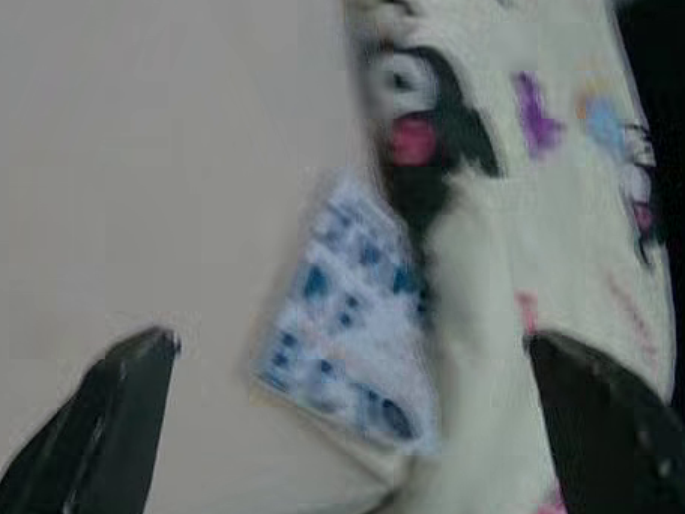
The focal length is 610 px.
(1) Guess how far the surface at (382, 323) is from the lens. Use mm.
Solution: 447
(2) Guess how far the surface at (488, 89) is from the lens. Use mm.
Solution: 594
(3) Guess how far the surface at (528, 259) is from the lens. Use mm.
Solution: 552
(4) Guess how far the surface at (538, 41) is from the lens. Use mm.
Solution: 779
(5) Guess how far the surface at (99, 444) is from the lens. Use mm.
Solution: 76
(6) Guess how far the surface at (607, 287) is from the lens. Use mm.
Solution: 688
